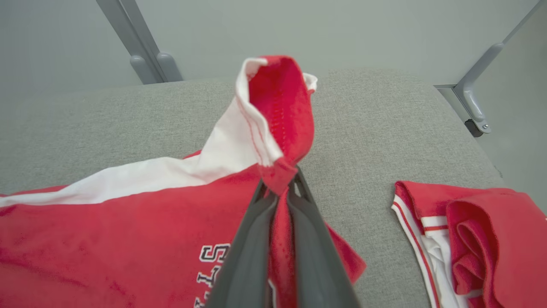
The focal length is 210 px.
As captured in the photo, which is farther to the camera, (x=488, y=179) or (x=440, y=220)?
(x=488, y=179)

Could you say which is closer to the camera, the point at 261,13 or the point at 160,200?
the point at 160,200

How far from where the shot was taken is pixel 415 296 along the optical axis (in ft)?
0.562

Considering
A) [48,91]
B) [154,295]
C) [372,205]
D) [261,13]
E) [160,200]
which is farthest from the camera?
[48,91]

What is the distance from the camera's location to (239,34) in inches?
20.05

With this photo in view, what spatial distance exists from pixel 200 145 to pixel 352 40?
1.736ft

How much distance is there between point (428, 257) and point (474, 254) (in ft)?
0.113

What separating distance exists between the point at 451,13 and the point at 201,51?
0.660 metres

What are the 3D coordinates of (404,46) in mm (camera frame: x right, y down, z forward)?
(381, -310, 603)

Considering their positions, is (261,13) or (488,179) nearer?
(488,179)

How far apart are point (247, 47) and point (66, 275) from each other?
543 mm

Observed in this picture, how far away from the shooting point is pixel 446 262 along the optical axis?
0.550ft

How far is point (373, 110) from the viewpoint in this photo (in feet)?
0.954

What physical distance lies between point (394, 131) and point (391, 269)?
0.166 meters

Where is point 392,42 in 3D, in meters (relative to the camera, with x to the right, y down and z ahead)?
(0.338, -0.314, 0.585)

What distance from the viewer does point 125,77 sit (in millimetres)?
558

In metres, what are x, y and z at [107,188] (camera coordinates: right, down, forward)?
(-0.148, 0.031, 0.183)

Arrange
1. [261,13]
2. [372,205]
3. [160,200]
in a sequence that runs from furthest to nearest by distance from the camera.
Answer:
[261,13]
[372,205]
[160,200]

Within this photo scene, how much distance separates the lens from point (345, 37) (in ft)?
1.816

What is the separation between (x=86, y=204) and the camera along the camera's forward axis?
17.5 cm

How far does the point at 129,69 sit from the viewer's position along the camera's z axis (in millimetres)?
540

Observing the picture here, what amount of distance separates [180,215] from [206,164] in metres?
0.045

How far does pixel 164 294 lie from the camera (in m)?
0.141
